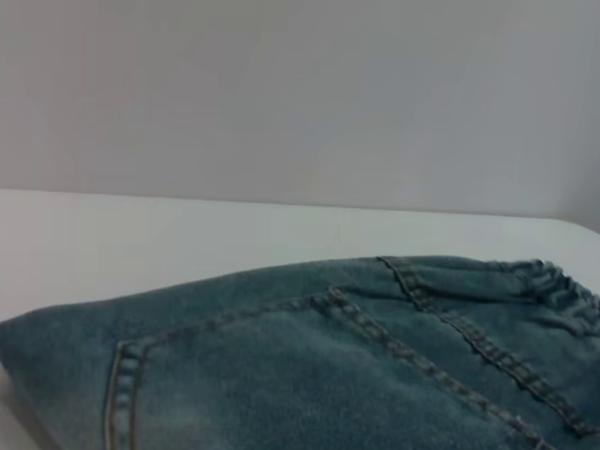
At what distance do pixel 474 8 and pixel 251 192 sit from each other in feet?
0.790

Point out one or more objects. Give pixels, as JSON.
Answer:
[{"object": "waist", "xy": [588, 298]}, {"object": "shorts", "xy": [322, 381]}]

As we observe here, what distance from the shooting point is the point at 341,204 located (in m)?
0.584

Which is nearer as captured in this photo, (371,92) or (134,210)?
(134,210)

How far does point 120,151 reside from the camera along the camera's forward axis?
0.453 metres

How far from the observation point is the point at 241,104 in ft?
1.606

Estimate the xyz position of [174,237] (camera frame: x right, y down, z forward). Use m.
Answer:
(-0.079, 0.008, 0.420)

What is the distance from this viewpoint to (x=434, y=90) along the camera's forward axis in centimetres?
58.3

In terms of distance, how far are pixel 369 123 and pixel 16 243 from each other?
31.0 cm

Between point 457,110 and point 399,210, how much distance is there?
102 millimetres

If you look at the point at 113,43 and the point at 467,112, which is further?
the point at 467,112

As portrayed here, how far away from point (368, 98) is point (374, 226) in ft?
0.343

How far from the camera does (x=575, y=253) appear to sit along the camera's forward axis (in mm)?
643

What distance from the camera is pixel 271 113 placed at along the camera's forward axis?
50.7cm

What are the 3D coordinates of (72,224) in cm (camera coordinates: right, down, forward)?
(-13.3, 0.0, 39.3)

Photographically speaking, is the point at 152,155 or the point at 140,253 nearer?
the point at 140,253

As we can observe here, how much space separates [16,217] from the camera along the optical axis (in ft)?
1.246

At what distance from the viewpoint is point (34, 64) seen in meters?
0.401
